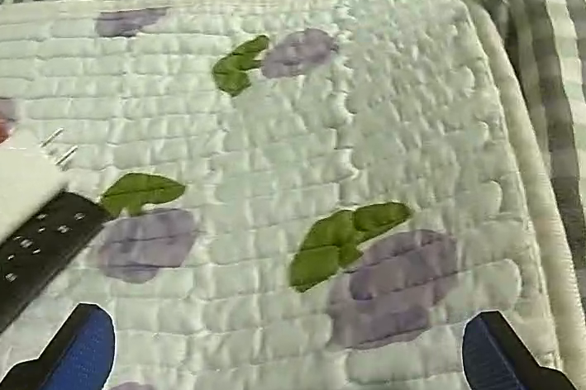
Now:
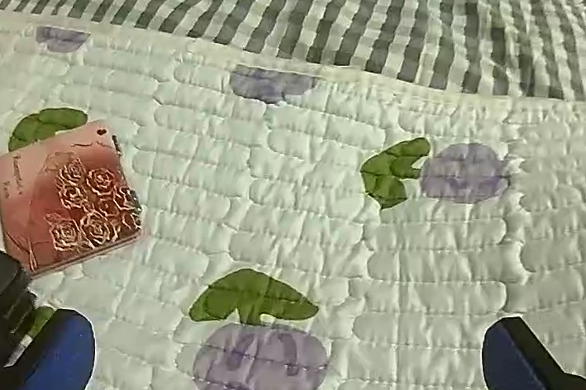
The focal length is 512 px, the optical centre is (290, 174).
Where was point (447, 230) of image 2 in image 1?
[284, 99]
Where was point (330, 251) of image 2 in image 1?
[191, 141]
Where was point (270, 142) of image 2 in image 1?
[134, 68]
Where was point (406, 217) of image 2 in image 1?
[250, 99]
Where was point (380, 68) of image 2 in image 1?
out of view
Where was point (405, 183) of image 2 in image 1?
[249, 73]
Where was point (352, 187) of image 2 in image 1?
[205, 87]
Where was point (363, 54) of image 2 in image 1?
out of view
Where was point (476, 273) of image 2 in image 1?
[310, 126]
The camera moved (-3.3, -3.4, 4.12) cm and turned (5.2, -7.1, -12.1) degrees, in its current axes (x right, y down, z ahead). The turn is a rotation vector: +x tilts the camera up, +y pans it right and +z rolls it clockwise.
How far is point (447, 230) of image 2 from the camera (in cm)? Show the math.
In image 1: (284, 99)
Lens distortion: too large to triangulate
Estimated depth ≈ 21.0 cm
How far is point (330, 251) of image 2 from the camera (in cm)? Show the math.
In image 1: (191, 141)
Lens distortion: small
With the camera's turn undone = (191, 141) rotated by (-5.2, 7.1, 12.1) degrees = (259, 174)
Shift in y = 174 − 251 = -77 px
Pixels from centre = 174 − 174 = 0 px
Depth = (focal length × move down − pixels from centre × move ahead) ÷ shift = (512 × (-3.4) − 0 × 4.12) ÷ (-77) = (-1740.8 − 0) ÷ (-77) = -1740.8 ÷ (-77) = 22.6 cm
